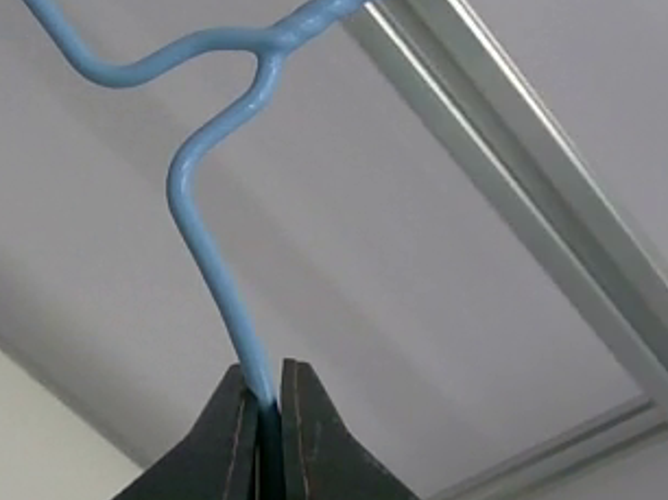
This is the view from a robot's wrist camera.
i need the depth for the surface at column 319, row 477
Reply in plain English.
In camera coordinates, the surface at column 319, row 477 has a depth of 3.6 inches.
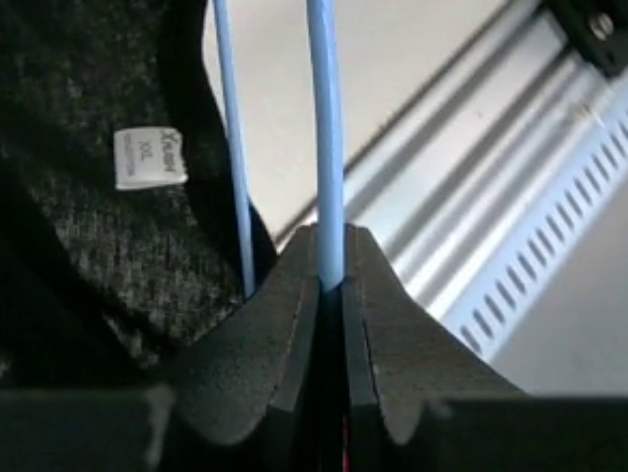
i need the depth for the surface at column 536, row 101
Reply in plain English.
In camera coordinates, the surface at column 536, row 101 has a depth of 18.9 inches.
